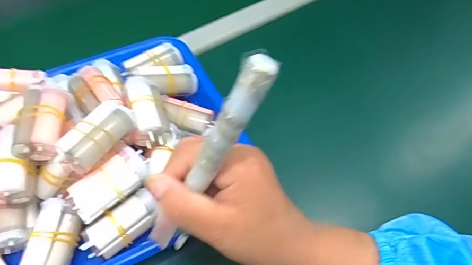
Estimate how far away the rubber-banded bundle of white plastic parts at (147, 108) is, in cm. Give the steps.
Edges: (137, 76), (160, 145)
True span across the line of sight ≈ 7.2 cm
Span in the image = √((160 - 137)² + (145 - 76)²) = 73 px
Focal length ≈ 360 px
Distance = focal length × true span / span in the image = 360 × 7.2 / 73 = 35.5 cm
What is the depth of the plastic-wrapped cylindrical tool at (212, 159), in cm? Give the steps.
Edges: (268, 53), (158, 245)
True span across the line of sight ≈ 13.8 cm
Span in the image = √((268 - 158)² + (245 - 53)²) = 221 px
Distance = focal length × true span / span in the image = 360 × 13.8 / 221 = 22.5 cm
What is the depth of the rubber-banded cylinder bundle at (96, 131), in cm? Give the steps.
Edges: (70, 159), (127, 107)
True span across the line of sight ≈ 6.5 cm
Span in the image = √((127 - 70)² + (159 - 107)²) = 77 px
Distance = focal length × true span / span in the image = 360 × 6.5 / 77 = 30.4 cm
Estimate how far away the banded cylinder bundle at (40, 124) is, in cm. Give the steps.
Edges: (56, 87), (31, 160)
True span across the line of sight ≈ 6.7 cm
Span in the image = √((56 - 31)² + (160 - 87)²) = 77 px
Distance = focal length × true span / span in the image = 360 × 6.7 / 77 = 31.3 cm
